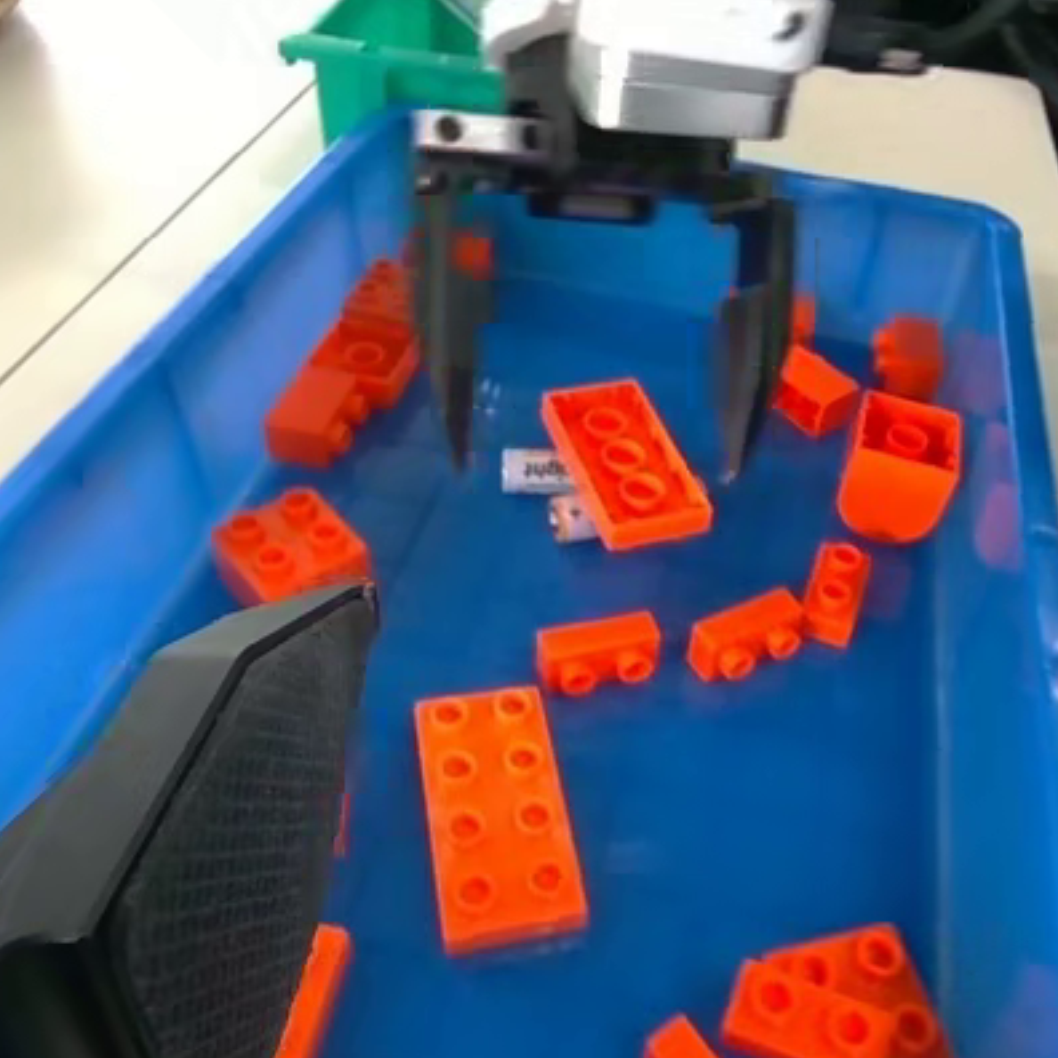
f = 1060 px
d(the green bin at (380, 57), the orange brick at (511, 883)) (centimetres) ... 29.6
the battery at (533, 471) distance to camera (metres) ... 0.308
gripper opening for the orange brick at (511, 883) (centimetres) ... 2.9
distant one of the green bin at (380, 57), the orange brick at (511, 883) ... green bin
